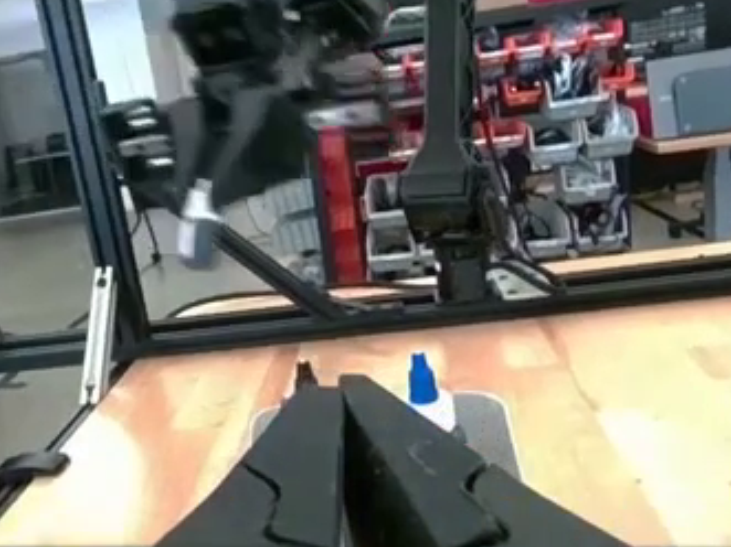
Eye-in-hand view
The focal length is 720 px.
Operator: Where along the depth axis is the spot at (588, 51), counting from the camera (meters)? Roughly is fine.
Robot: Roughly 2.17 m.
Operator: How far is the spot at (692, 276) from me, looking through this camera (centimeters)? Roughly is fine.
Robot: Roughly 73 cm.
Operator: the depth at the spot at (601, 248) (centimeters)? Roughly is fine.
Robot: Roughly 224 cm.
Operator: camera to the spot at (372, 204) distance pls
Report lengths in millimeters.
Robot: Roughly 2363 mm.
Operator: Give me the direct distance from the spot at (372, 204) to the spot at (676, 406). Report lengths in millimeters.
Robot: Roughly 1876 mm.
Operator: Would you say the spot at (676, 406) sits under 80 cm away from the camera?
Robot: Yes.
